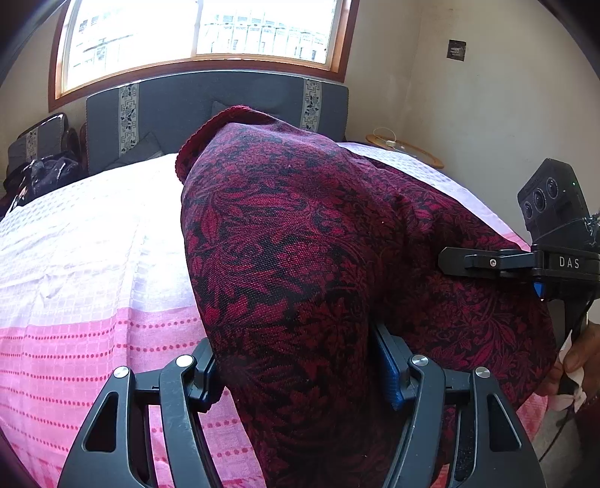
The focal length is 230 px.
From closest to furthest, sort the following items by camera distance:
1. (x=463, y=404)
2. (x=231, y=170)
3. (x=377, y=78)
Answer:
(x=463, y=404) → (x=231, y=170) → (x=377, y=78)

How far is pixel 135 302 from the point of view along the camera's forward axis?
179 millimetres

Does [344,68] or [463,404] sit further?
[344,68]

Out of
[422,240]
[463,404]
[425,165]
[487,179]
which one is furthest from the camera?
[487,179]

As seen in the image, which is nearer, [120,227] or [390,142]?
[120,227]

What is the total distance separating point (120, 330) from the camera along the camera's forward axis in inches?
5.90

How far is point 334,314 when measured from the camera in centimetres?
7.8

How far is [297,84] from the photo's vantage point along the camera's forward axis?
1.060m

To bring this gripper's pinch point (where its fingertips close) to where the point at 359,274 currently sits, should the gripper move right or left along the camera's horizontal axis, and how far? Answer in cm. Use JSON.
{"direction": "right", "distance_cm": 2.3}

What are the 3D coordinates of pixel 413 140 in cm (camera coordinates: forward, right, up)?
(162.0, 95.1, 95.5)

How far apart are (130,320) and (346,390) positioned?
194mm

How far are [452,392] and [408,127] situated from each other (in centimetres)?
211.1

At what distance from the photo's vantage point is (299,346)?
0.237 ft

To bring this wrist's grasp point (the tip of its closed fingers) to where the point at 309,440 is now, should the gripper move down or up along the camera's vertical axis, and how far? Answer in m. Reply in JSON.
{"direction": "down", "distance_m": 0.038}

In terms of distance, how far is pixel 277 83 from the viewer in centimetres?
101.7

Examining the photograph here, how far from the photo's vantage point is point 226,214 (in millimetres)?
88

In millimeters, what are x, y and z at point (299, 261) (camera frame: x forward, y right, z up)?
(81, -1, -3)

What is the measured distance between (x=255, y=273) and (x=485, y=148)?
177.2 centimetres

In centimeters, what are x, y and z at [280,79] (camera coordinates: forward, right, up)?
(101.0, -11.6, 97.0)

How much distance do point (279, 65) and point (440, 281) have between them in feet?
5.039

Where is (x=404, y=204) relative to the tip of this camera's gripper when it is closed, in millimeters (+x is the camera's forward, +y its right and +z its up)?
(5, 66, 66)

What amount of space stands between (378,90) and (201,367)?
1.988 m

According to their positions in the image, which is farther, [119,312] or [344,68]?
[344,68]

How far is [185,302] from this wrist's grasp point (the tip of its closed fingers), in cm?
12.7

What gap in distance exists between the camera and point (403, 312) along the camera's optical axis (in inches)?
4.82

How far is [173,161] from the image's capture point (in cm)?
42.6

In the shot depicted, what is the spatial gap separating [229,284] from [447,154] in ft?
6.191
